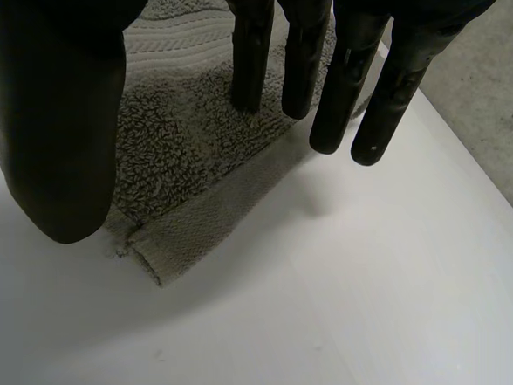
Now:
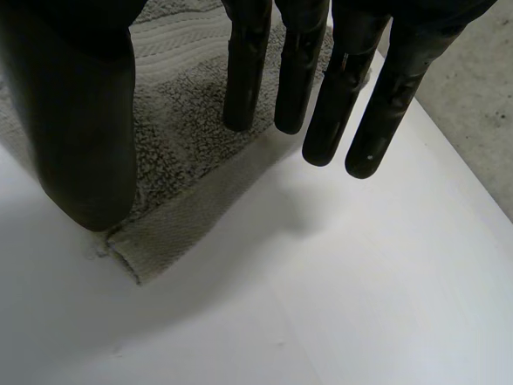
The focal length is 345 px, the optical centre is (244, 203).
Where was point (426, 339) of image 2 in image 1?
[457, 345]
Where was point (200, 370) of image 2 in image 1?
[239, 376]
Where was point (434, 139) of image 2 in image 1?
[448, 141]
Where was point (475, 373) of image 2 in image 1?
[507, 382]
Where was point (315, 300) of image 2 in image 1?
[348, 303]
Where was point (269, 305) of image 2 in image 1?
[303, 307]
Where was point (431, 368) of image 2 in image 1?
[464, 376]
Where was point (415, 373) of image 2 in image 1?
[449, 380]
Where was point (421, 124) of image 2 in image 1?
[434, 125]
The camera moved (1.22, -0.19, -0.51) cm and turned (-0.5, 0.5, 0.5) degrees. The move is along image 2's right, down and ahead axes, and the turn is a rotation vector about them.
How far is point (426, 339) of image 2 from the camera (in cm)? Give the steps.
In image 1: (457, 345)
Lens distortion: small
Without the rotation = (457, 345) rotated by (0.5, -0.5, -0.5) degrees = (453, 339)
Disparity in x = 453 - 426 = 27 px
Pixels from centre = 453 - 244 = 209 px
Depth = (focal length × move right - pixels from centre × move ahead) / disparity = (345 × 1.22 - 209 × (-0.51)) / 27 = (420.9 - (-106.59)) / 27 = 527.49 / 27 = 19.5 cm
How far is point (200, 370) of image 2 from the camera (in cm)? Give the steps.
In image 1: (239, 376)
Lens distortion: small
Without the rotation = (239, 376) rotated by (0.5, -0.5, -0.5) degrees = (238, 372)
Disparity in x = 238 - 200 = 38 px
Pixels from centre = 238 - 244 = -6 px
Depth = (focal length × move right - pixels from centre × move ahead) / disparity = (345 × 1.22 - (-6) × (-0.51)) / 38 = (420.9 - 3.06) / 38 = 417.84 / 38 = 11.0 cm
